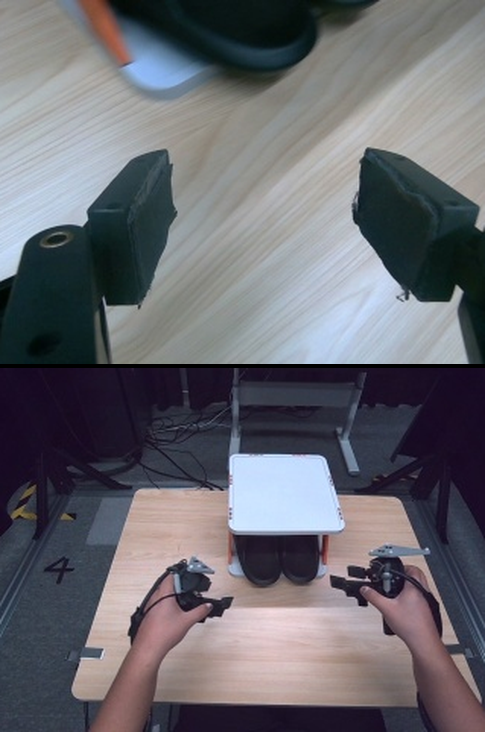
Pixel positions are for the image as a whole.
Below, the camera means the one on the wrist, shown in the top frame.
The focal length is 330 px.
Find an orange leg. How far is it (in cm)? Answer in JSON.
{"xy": [105, 30], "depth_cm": 19.2}
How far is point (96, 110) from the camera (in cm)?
20.5
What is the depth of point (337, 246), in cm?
18.9
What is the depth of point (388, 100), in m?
0.236
